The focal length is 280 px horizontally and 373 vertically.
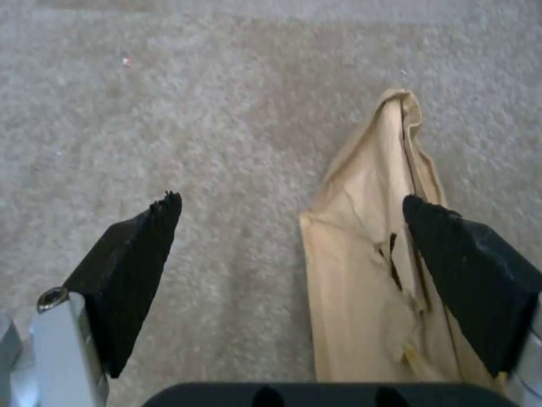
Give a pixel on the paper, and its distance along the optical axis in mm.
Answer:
[367, 254], 166 mm

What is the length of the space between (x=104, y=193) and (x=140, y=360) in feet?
0.357

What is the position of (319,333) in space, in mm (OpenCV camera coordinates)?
(26, 54, 153)

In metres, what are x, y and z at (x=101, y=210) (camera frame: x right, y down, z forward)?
(-0.131, 0.004, 0.210)

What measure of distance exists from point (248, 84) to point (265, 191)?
96 millimetres

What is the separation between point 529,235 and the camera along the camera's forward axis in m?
0.176

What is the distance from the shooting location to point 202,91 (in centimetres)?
25.9

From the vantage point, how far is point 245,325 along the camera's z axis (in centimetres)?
16.6

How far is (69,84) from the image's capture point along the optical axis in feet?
0.919

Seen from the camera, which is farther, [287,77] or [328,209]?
[287,77]

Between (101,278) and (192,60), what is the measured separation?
0.816 feet

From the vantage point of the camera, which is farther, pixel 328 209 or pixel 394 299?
pixel 328 209

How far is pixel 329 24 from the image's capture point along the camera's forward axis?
28.8cm

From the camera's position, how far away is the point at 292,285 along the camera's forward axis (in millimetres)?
174

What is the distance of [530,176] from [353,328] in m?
0.160

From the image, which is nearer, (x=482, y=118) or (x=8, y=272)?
(x=8, y=272)

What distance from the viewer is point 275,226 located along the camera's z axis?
193mm

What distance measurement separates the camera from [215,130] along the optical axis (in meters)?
0.237
